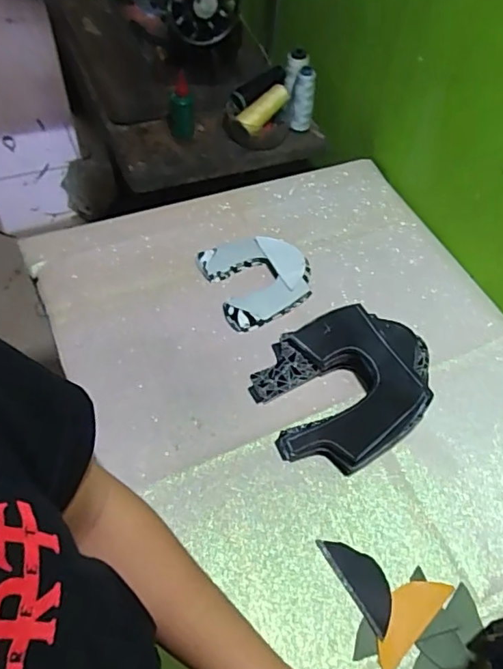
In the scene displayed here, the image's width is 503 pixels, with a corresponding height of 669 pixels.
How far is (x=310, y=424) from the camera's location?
0.638 metres

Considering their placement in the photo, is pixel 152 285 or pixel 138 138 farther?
pixel 138 138

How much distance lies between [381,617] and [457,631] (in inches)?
2.95

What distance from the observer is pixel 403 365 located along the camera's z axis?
0.639m

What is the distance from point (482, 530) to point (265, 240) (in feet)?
1.593

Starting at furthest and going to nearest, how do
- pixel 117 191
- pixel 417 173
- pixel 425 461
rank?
1. pixel 117 191
2. pixel 417 173
3. pixel 425 461

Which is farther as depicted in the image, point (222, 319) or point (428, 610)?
point (222, 319)

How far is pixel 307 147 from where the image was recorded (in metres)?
1.009

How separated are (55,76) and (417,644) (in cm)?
267.2

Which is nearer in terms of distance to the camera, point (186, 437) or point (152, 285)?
point (186, 437)

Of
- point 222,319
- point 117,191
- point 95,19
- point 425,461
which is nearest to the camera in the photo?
point 425,461

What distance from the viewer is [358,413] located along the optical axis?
2.047 ft

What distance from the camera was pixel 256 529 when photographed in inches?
23.04

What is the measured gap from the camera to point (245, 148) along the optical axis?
3.281ft

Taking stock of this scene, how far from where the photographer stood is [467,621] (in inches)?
20.88

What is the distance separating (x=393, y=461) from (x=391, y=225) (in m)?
0.422

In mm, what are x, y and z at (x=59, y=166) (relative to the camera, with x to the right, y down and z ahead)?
(-680, -597, 1925)

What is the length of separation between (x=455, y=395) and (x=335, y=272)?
0.255 metres

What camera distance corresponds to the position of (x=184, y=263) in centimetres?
79.7

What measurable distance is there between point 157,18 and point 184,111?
375 millimetres

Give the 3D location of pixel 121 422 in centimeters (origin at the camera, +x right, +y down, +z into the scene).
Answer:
(-15.5, 10.6, 64.9)

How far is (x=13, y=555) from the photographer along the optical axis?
212mm

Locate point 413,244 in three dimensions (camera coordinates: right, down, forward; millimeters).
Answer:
(263, -147, 859)
